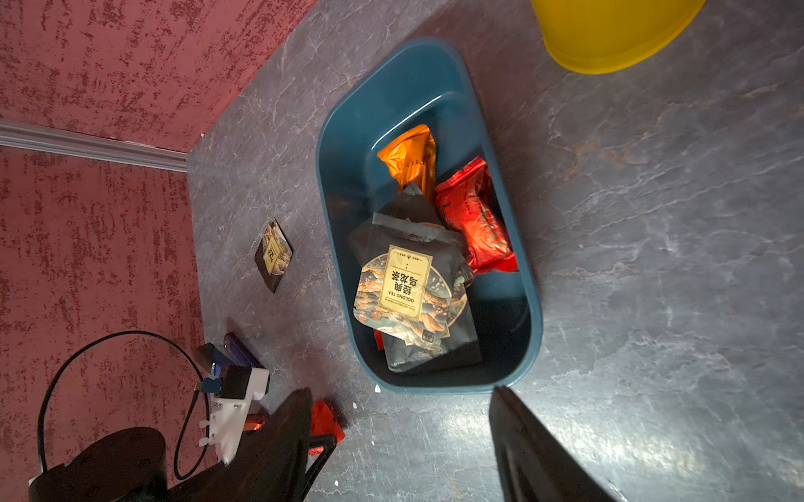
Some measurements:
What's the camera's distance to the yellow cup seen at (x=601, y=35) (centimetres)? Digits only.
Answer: 16.1
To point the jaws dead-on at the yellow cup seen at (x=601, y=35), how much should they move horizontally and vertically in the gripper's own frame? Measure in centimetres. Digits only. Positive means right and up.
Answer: [11.6, 11.6]
